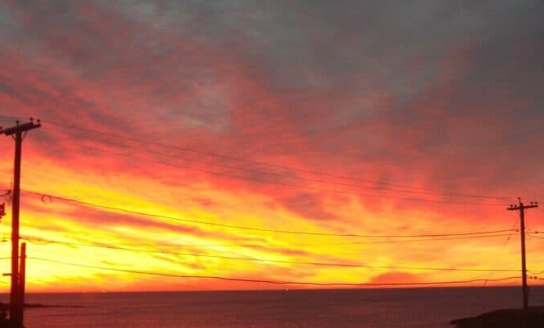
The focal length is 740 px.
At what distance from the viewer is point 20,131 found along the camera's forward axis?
23761mm

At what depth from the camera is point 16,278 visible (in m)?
22.9

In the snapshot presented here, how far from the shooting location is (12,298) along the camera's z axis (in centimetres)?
2261

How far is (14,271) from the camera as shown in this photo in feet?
75.4

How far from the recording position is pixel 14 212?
23220mm

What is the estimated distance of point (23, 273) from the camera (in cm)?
2367

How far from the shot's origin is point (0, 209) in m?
22.4
